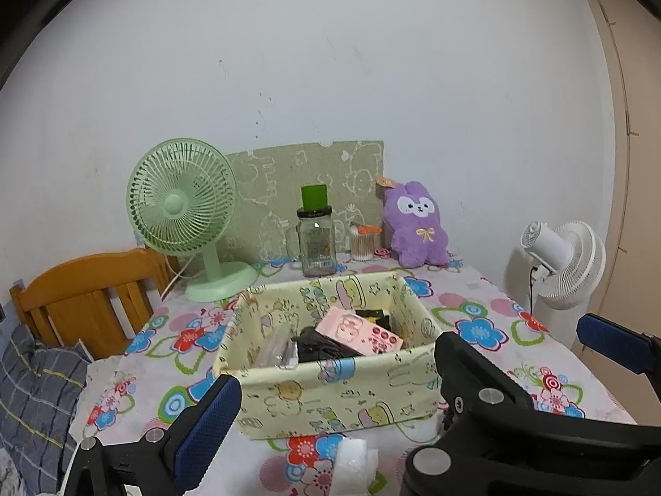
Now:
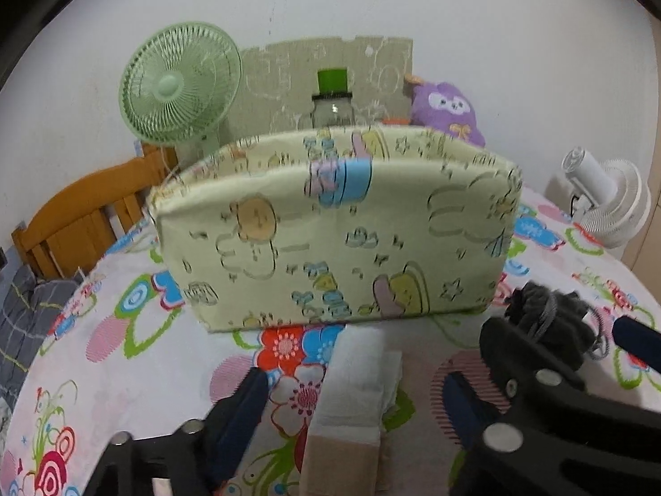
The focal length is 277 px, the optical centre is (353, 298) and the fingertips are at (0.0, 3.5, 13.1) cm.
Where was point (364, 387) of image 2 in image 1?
[357, 473]
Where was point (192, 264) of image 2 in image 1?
[247, 409]
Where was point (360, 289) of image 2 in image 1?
[350, 417]
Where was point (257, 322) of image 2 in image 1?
[285, 435]
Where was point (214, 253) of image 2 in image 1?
[263, 404]
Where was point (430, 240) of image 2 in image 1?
[391, 389]
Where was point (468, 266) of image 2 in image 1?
[416, 397]
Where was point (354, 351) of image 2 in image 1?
[351, 454]
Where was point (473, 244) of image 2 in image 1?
[418, 386]
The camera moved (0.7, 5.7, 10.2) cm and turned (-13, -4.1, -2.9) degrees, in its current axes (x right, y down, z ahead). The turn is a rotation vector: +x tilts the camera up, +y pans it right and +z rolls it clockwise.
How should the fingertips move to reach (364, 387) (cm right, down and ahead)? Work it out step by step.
Match in image 1: (357, 473)
Lens distortion: too large to triangulate
Depth by eye ~ 12.6 cm
Right of the camera ~ 0.5 cm
Down from the camera ~ 4.2 cm
Offset = (right, down, depth) - fingertips = (0.5, 4.2, 12.6) - (0.0, 3.5, 13.1) = (0.5, 0.7, -0.5) cm
Would the fingertips close on that exact spot? yes
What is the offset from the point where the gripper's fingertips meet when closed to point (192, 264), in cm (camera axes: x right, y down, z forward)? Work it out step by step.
Match in image 1: (247, 409)
Lens distortion: large, but it mostly cancels out here
With the camera's turn undone = (247, 409) rotated by (13, 4.1, 2.9) degrees = (271, 335)
Parallax in x = 271 - 192 = 79 px
Pixels from centre = 271 - 353 = -82 px
Depth = (focal length * move right - pixels from centre * move ahead) / parallax = (277 * 0.7 - (-82) * 10.2) / 79 = (193.9 - (-836.4)) / 79 = 1030.3 / 79 = 13.0 cm
Right of the camera ~ -8.7 cm
Down from the camera ~ -1.8 cm
Offset = (right, down, depth) - fingertips = (-8.7, -1.8, 13.0) - (0.0, 3.5, 13.1) = (-8.7, -5.3, -0.1) cm
Would the fingertips close on that exact spot? no
